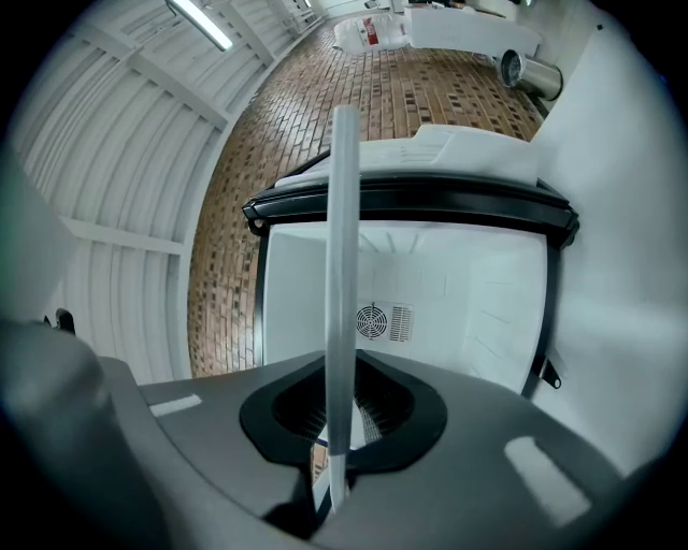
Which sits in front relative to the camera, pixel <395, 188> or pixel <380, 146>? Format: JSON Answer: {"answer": "pixel <395, 188>"}
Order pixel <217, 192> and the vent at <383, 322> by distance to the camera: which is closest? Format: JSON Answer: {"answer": "vent at <383, 322>"}
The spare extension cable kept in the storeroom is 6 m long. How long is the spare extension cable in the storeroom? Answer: The spare extension cable is 6 m long.
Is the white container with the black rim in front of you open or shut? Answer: It is open.
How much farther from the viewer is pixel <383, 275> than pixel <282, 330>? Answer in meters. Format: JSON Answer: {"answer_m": 0.120}
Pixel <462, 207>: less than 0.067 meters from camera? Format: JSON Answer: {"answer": false}
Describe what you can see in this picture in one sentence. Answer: A wide-angle view past a grey and black gripper and a pale rod shows an open white container with a black rim and a round fan grille inside, with a brick-patterned floor and white walls around it.
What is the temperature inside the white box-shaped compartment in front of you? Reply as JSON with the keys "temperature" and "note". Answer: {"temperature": null, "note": "The temperature can't be told from the photo."}
